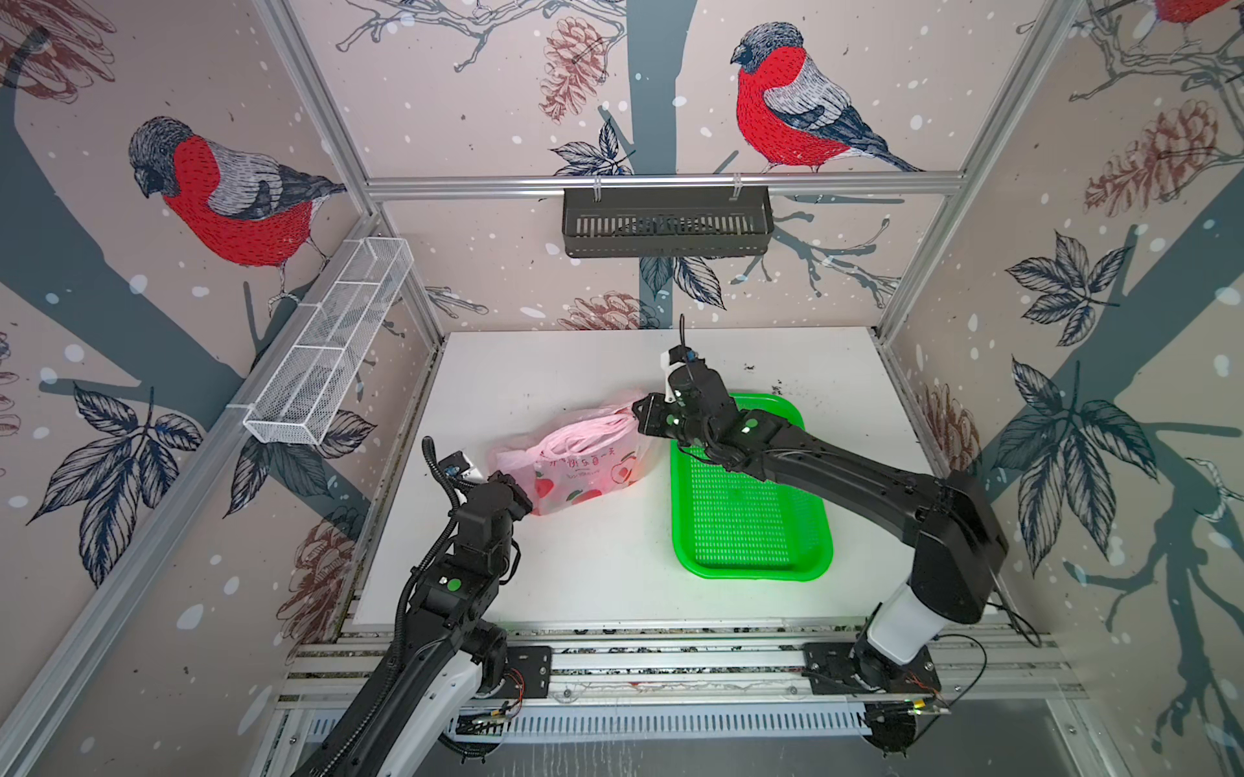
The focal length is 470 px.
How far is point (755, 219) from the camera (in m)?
0.975
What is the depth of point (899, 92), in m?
0.860
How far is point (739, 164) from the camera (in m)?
0.964
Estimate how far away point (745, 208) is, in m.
0.960
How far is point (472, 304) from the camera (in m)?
1.225
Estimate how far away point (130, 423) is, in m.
0.537
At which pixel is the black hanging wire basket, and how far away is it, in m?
(618, 223), 1.103 m
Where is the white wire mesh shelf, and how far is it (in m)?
(324, 346), 0.794 m
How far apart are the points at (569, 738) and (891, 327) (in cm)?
116.1
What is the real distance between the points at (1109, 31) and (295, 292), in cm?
131.4
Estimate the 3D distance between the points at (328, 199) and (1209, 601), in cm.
143.0
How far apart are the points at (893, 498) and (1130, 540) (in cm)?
44.4
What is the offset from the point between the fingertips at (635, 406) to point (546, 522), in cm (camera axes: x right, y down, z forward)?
-17.0, 22.9, 7.9
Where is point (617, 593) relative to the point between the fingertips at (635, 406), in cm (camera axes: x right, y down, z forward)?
-3.2, 32.9, 0.4
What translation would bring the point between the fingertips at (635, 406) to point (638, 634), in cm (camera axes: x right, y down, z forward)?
0.6, 38.9, -1.8
